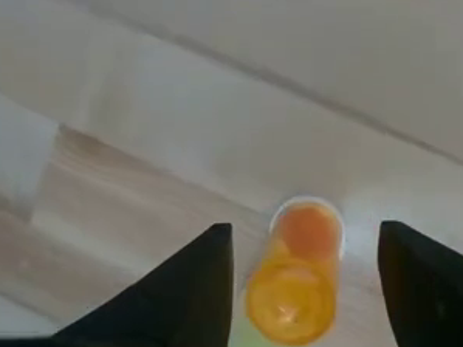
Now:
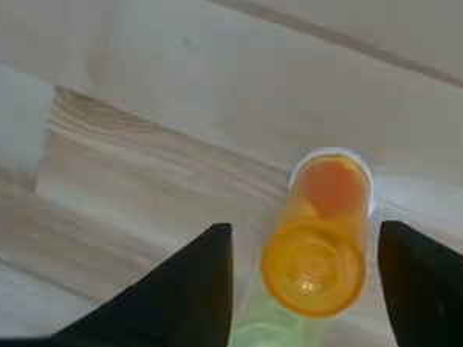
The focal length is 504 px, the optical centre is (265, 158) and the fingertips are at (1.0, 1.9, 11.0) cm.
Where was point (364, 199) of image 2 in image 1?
[336, 244]
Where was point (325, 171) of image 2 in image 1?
[303, 216]
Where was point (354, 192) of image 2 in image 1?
[327, 238]
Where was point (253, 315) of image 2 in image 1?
[238, 343]
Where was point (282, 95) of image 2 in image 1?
[268, 147]
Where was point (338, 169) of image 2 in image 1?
[314, 216]
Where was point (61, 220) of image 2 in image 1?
[52, 250]
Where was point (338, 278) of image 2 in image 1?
[312, 312]
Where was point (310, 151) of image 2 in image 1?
[290, 198]
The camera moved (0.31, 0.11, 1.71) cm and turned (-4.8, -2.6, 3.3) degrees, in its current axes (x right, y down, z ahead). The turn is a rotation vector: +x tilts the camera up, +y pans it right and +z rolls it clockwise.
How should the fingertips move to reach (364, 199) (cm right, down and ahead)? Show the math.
Same point in image 1: (336, 244)
Lens distortion: small
With the camera's turn undone = (336, 244) rotated by (4.8, 2.6, -3.3) degrees = (362, 197)
Parallax in x = 362 - 364 = -2 px, too small to triangulate
Depth ≈ 14.2 cm
Right of the camera = (x - centre x) · depth / focal length = (364 - 265) · 14.2 / 504 = 2.8 cm
Down from the camera = (y - centre y) · depth / focal length = (199 - 158) · 14.2 / 504 = 1.2 cm
From the fingertips = (right, down, depth) - fingertips = (2.8, 1.2, 14.2) - (1.0, 1.9, 11.0) = (1.8, -0.7, 3.2) cm
Is that point where the fingertips would close? no
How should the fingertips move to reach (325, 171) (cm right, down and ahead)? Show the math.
Same point in image 1: (303, 216)
Lens distortion: small
With the camera's turn undone = (303, 216) rotated by (4.8, 2.6, -3.3) degrees = (328, 171)
Parallax in x = 328 - 325 = 3 px, too small to triangulate
Depth ≈ 14.8 cm
Right of the camera = (x - centre x) · depth / focal length = (325 - 265) · 14.8 / 504 = 1.8 cm
Down from the camera = (y - centre y) · depth / focal length = (171 - 158) · 14.8 / 504 = 0.4 cm
From the fingertips = (right, down, depth) - fingertips = (1.8, 0.4, 14.8) - (1.0, 1.9, 11.0) = (0.8, -1.5, 3.8) cm
Is that point where the fingertips would close? no
